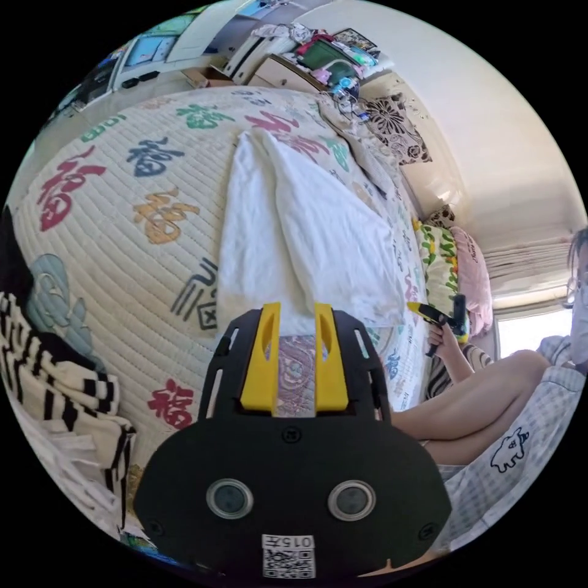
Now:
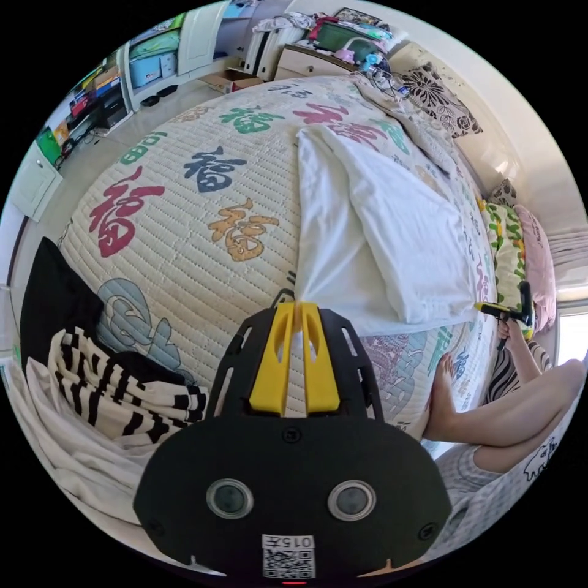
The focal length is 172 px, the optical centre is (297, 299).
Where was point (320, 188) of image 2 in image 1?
[249, 187]
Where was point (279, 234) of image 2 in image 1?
[198, 223]
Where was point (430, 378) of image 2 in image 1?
hidden
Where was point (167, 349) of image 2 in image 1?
[81, 332]
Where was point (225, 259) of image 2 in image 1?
[142, 241]
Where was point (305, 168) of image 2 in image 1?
[239, 166]
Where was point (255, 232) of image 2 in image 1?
[174, 218]
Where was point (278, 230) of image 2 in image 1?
[197, 219]
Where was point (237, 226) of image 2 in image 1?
[160, 211]
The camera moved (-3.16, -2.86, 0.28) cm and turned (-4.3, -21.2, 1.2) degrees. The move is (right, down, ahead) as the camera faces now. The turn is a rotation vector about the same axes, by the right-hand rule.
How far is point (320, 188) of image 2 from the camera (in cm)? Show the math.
In image 1: (249, 187)
Lens distortion: too large to triangulate
Estimated depth ~ 23.4 cm
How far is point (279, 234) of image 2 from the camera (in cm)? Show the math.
In image 1: (198, 223)
Lens distortion: too large to triangulate
Estimated depth ~ 20.6 cm
